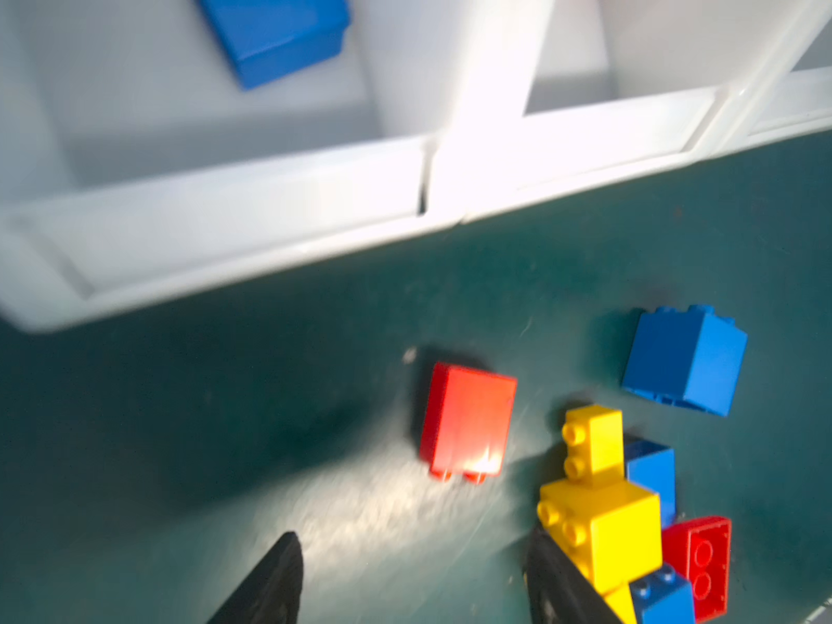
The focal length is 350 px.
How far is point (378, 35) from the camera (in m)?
0.110
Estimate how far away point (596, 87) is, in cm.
16.3
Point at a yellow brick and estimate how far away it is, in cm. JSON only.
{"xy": [604, 523], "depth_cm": 14.5}
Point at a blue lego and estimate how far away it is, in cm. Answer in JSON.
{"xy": [684, 362], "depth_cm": 15.9}
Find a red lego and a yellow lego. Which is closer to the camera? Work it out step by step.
Red lego: pixel (469, 408), depth ≈ 13.8 cm
Yellow lego: pixel (594, 425), depth ≈ 16.0 cm
Compare the depths: 13.8 < 16.0
Answer: red lego
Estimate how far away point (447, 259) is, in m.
0.148
